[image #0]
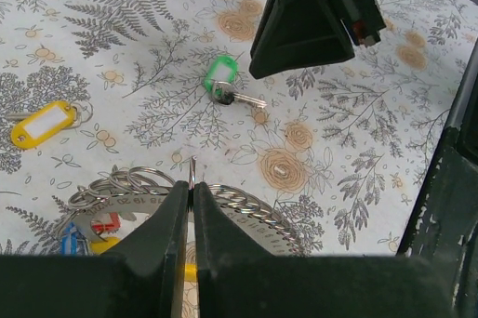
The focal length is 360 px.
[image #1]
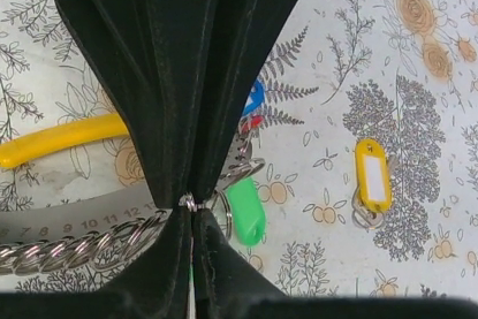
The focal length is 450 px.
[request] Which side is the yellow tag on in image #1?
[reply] right
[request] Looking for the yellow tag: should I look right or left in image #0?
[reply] left
